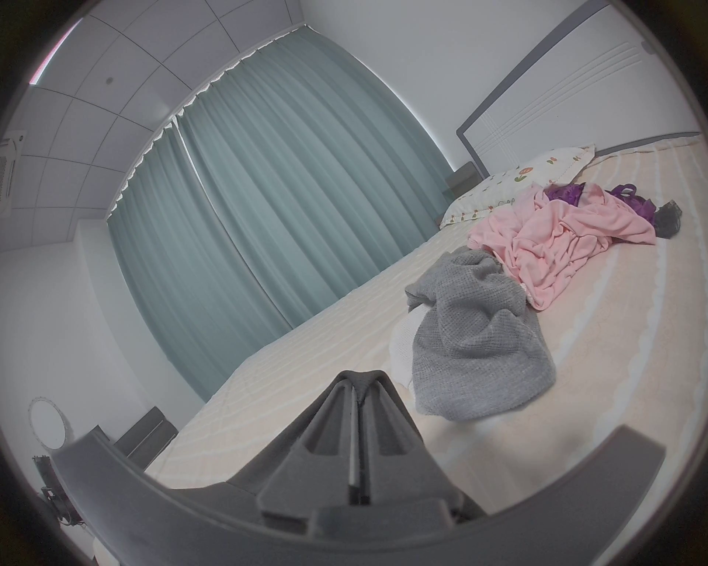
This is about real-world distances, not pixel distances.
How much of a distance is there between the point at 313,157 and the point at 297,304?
1087 mm

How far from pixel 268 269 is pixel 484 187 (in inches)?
55.32

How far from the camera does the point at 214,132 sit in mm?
1138

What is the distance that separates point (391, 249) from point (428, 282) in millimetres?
1141

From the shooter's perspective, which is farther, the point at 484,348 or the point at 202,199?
the point at 202,199

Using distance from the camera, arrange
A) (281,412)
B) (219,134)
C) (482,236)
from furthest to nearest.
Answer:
(219,134), (281,412), (482,236)

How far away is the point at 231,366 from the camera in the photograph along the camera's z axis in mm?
1510

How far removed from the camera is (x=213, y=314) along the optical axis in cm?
141.8

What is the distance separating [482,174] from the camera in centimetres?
95.1

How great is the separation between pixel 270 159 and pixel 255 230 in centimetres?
55.4

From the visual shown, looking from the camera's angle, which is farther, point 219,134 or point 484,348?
point 219,134

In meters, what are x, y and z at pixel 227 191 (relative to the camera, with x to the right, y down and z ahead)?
(-0.979, -0.719, 1.238)

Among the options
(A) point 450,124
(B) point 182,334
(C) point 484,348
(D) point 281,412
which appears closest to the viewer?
(C) point 484,348

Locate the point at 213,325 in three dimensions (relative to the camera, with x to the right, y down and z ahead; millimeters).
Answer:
(-1231, 373, 1438)

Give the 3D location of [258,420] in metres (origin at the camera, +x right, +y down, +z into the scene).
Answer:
(-0.201, 0.289, 0.326)

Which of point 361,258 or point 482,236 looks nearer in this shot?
point 482,236

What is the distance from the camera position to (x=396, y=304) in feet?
1.58

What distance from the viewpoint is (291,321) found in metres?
1.41

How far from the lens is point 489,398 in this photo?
4.43 inches

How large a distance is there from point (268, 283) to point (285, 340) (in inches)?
23.81

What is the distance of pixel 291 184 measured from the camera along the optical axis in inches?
48.88

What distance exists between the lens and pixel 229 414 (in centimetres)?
43.2

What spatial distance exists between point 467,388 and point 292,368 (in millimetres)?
484
